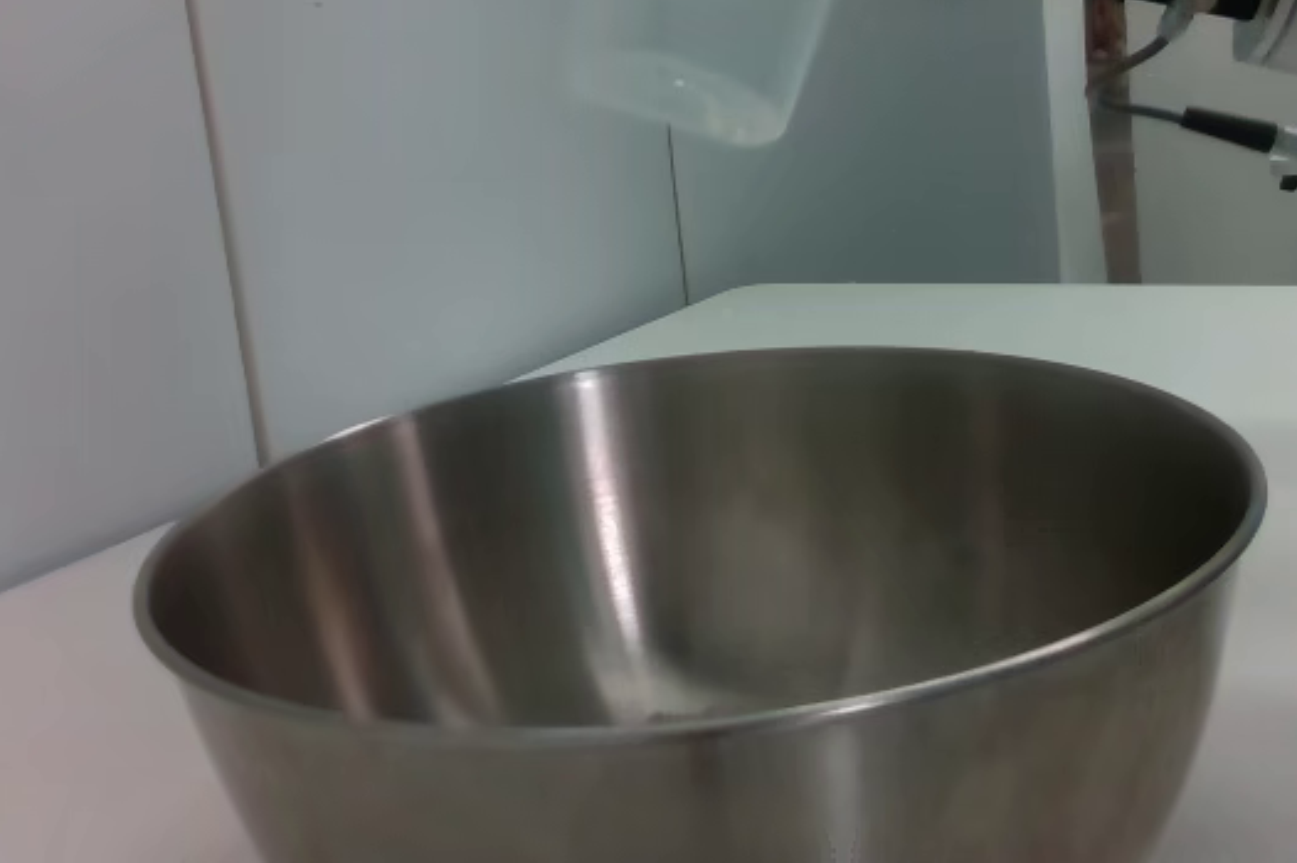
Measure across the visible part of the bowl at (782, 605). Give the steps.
Actual span ≈ 19.1 cm
Edges: (136, 606), (1226, 606)
Span in the image = 1226 - 136 = 1090 px
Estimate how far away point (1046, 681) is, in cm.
22.6
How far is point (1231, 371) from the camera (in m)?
0.69
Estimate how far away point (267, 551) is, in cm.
33.6
